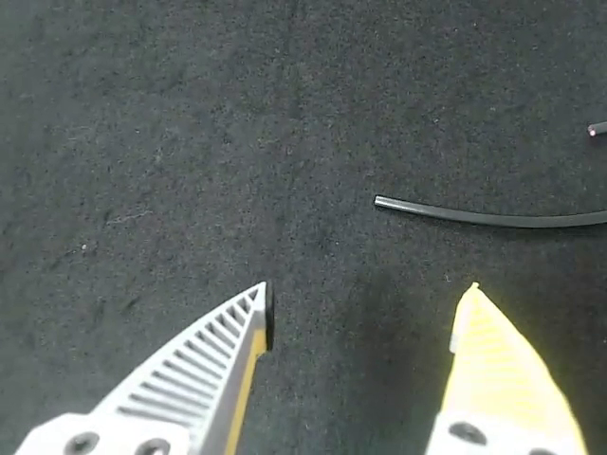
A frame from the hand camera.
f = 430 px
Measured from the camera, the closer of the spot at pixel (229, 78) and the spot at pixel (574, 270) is the spot at pixel (574, 270).
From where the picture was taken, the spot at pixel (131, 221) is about 197 millimetres away.
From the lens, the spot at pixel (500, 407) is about 82 millimetres away.
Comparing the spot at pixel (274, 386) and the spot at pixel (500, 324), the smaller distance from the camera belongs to the spot at pixel (500, 324).
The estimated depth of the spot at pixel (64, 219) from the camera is 201 millimetres.
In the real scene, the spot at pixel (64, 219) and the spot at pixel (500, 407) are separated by 191 millimetres, point to point.
